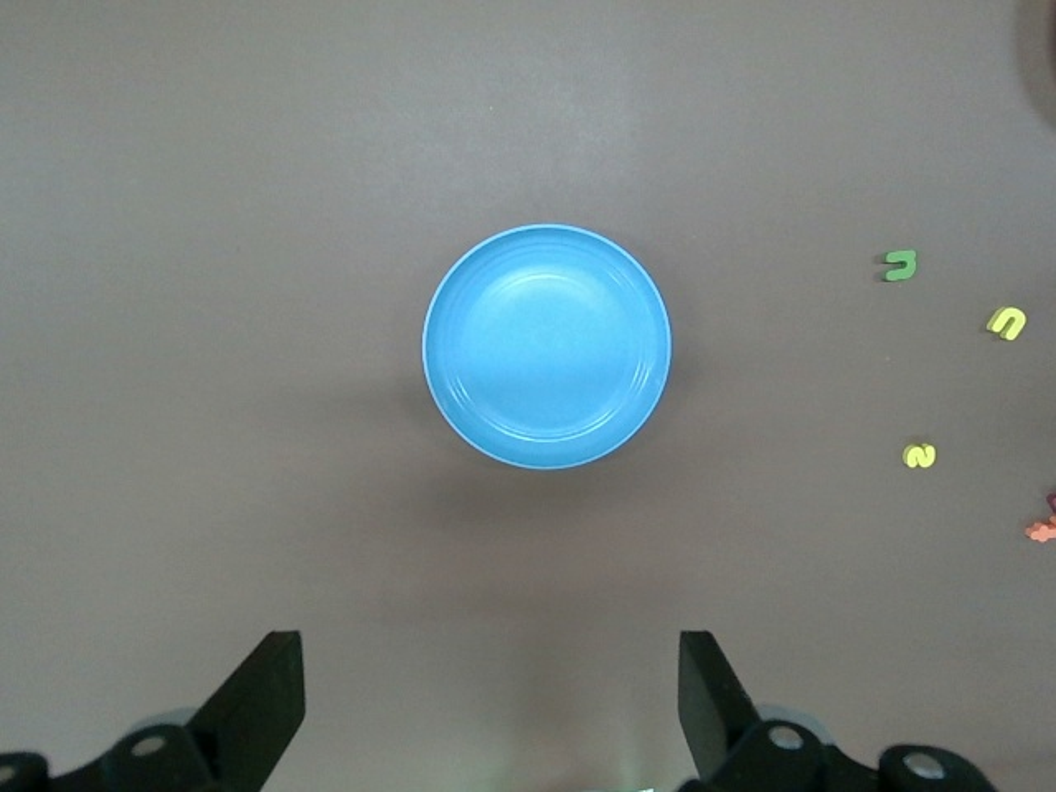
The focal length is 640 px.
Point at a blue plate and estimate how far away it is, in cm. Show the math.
Position in the image: (548, 330)
Opposite edges: (423, 346), (670, 346)
Span in the image = 670 − 423 = 247 px
Physical span ≈ 19.7 cm
Distance from the camera = focal length × physical span ÷ span in the image = 640 × 19.7 ÷ 247 = 51.0 cm
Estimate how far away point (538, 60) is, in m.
0.48
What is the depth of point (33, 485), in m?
0.55
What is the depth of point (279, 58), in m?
0.48
